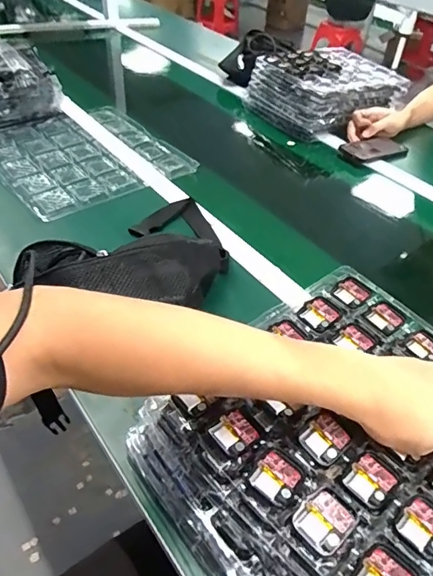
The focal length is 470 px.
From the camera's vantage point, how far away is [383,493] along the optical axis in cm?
35.2

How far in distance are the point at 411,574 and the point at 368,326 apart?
0.244m

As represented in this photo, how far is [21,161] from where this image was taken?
0.879 m

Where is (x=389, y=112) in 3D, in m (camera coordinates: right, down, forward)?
(0.391, -0.391, 1.031)

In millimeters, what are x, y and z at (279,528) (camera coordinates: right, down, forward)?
(47, 178, 337)

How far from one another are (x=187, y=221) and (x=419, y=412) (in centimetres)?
52.5

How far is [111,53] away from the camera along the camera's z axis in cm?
167.3

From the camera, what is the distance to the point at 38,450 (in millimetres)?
1212

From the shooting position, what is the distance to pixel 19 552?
3.488 ft

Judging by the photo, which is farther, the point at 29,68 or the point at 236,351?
the point at 29,68

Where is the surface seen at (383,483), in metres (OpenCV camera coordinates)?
(0.134, 0.156, 0.359)

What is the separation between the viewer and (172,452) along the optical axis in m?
0.402

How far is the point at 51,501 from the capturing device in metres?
1.140

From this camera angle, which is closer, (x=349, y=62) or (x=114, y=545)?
(x=114, y=545)

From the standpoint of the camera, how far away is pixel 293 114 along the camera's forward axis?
1.071 meters

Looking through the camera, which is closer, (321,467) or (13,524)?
(321,467)

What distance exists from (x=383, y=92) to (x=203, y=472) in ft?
3.276

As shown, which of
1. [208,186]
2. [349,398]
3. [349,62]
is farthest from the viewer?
[349,62]

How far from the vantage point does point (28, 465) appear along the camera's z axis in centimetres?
119.3

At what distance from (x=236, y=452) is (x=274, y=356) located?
0.283 feet

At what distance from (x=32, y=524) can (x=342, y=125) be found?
1173 mm

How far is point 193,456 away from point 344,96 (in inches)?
35.48

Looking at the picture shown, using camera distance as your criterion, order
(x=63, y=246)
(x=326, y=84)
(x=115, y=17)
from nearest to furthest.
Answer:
(x=63, y=246), (x=326, y=84), (x=115, y=17)
